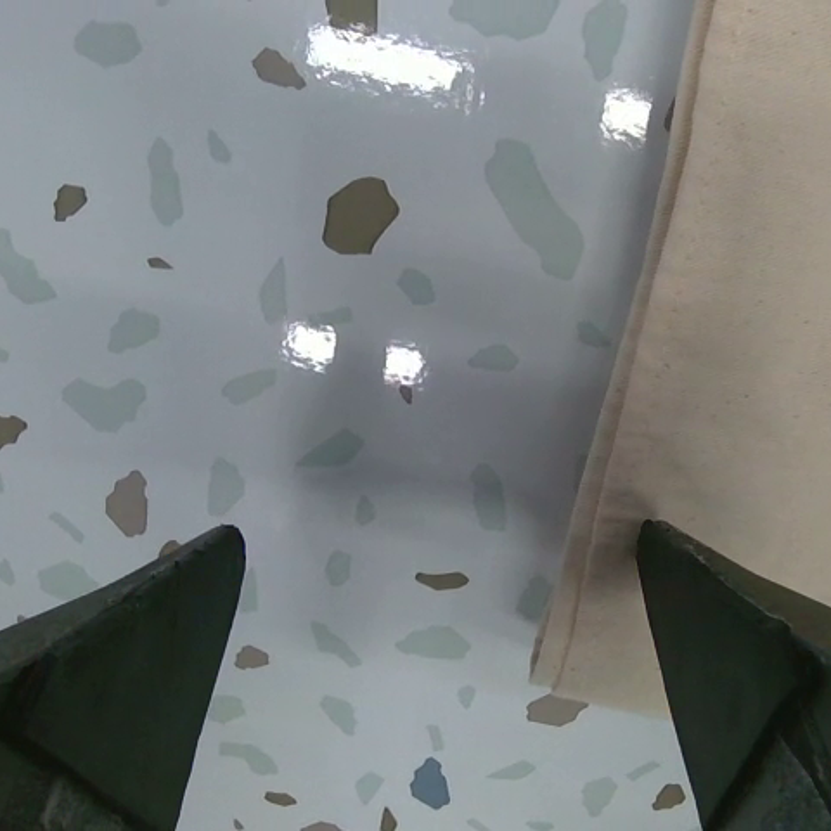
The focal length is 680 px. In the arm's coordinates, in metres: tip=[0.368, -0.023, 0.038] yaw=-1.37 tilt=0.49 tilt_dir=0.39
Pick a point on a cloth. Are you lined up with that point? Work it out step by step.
Cloth: at (811, 411)
Going straight down, the gripper lands at: (454, 483)
Error right in the image ≈ 0.082 m
Error up in the image ≈ 0.024 m
Image right, in the arm's axes = (cos(yaw), sin(yaw)) = (cos(-1.37), sin(-1.37)) = (0.199, -0.980)
Image up, in the arm's axes = (-sin(yaw), cos(yaw)) = (0.980, 0.199)
Move = error right × image right + error up × image up = 0.082 × (0.199, -0.980) + 0.024 × (0.980, 0.199) = (0.040, -0.076) m
Target = tip + move = (0.368, -0.023) + (0.040, -0.076) = (0.408, -0.099) m
Distance to move = √(0.040² + (-0.076)²) = 0.086 m
Lined up (within 0.02 m)? 0.086 ≥ 0.02, so no
